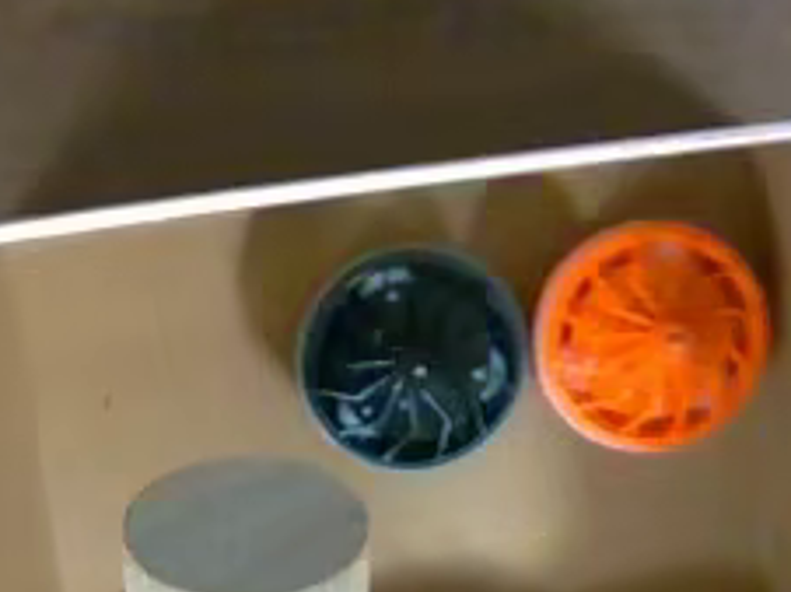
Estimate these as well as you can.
Input: When adding a border on one side to centre the orange disc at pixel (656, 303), which side gets the border, left or right?
Output: right
Input: Suppose the image is mirrored across its vertical midline. Is the orange disc then left or right of centre?
Output: left
